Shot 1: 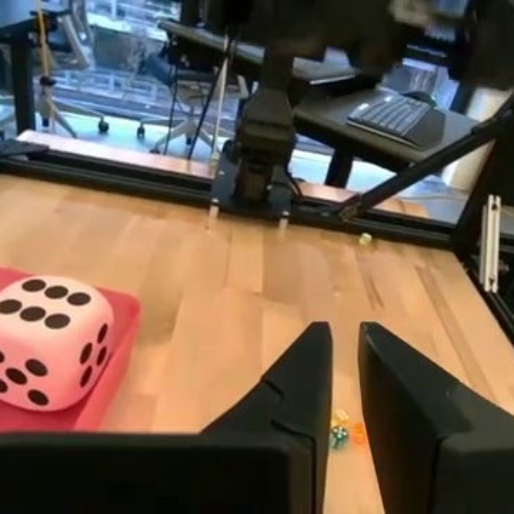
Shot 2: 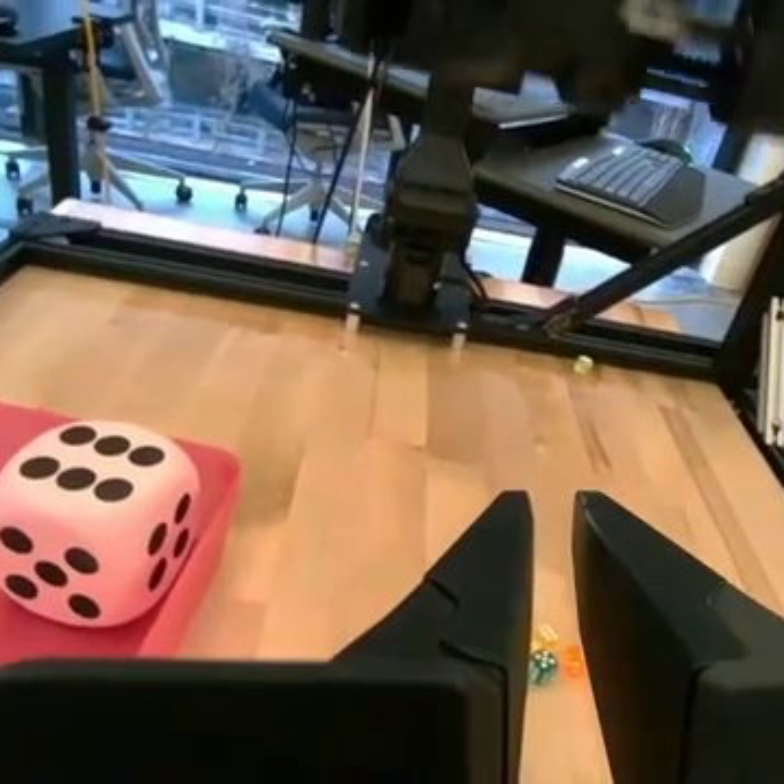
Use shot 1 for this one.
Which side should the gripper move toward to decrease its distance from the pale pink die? left
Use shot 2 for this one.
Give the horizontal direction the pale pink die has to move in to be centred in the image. right
